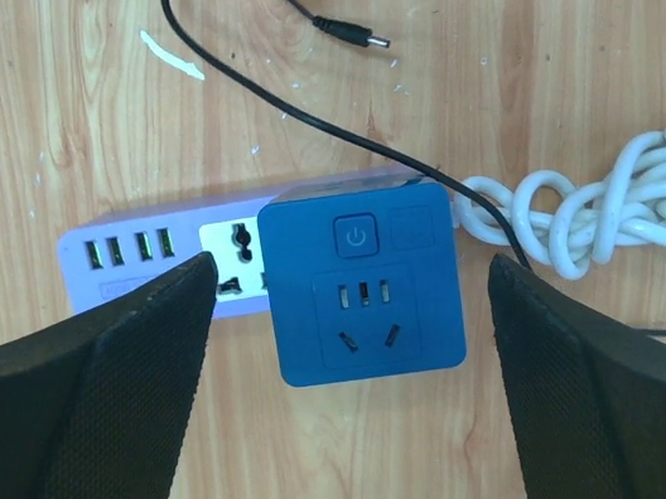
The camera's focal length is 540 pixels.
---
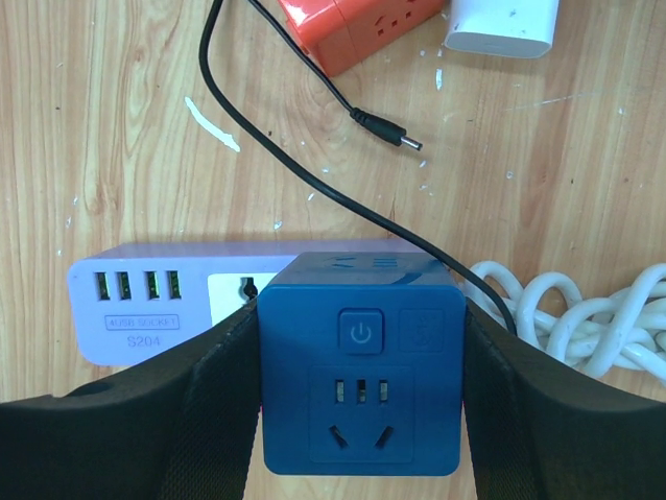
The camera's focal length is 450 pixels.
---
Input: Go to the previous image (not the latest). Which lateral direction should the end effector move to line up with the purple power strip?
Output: left
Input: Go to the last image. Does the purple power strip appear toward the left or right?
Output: left
